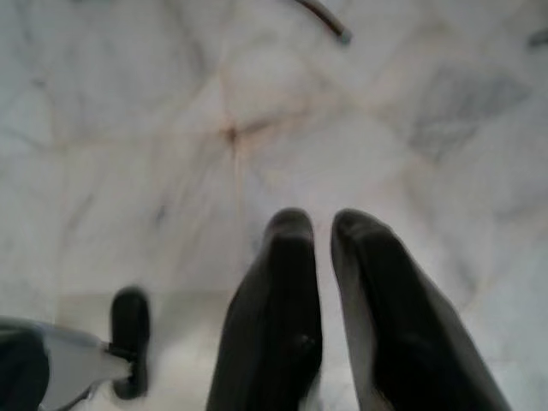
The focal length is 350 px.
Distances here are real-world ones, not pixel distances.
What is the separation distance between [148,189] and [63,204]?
0.617ft

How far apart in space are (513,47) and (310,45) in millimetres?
490

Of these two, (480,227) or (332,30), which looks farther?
(332,30)

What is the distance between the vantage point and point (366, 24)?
79.1 centimetres

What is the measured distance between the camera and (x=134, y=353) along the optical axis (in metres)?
0.588

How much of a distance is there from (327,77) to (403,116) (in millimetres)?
179

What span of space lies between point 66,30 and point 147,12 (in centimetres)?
21.3

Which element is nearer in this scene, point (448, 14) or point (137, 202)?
point (137, 202)

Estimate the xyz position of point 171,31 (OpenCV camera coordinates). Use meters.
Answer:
(-0.246, -0.412, 0.823)

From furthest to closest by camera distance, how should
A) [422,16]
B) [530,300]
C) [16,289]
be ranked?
[422,16]
[16,289]
[530,300]

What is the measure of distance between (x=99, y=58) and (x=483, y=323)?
3.293 feet

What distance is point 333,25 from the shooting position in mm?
723

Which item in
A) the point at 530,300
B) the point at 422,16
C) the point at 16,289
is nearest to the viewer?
the point at 530,300

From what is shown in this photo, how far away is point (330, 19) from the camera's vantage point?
0.717m

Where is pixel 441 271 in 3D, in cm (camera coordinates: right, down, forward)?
(30.7, 12.4, 63.2)

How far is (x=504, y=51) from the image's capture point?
0.809 m

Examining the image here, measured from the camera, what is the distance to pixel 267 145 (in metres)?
0.703

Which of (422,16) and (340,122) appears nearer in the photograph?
(340,122)

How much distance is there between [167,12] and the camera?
83.9 cm

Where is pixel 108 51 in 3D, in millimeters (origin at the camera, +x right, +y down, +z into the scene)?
(-406, -371, 840)

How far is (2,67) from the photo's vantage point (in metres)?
0.858

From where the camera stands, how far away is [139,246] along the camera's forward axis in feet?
2.242

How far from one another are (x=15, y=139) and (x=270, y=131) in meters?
0.606
